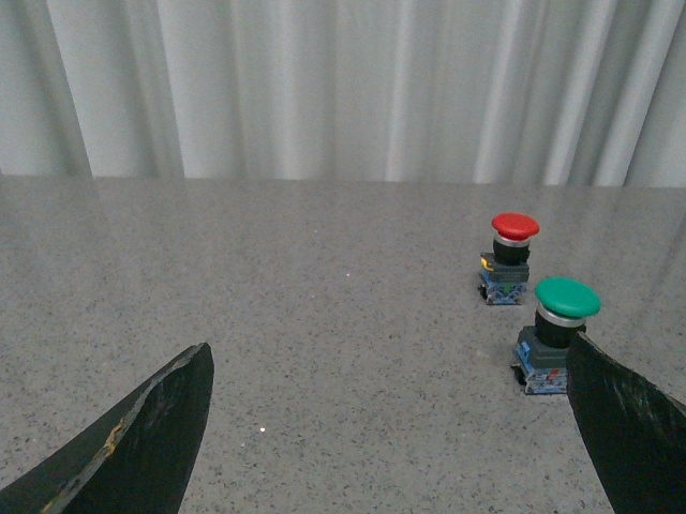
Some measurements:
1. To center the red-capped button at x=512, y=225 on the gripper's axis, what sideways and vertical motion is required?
You'd move 5.3 inches right and 3.2 inches down.
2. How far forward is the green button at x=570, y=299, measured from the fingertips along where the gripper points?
5.6 inches.
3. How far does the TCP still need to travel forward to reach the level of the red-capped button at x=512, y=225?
Approx. 9.8 inches.
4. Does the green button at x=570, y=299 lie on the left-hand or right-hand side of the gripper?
Confirmed: right.
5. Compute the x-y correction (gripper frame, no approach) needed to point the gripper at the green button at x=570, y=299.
Move 5.3 inches right and 3.3 inches down.
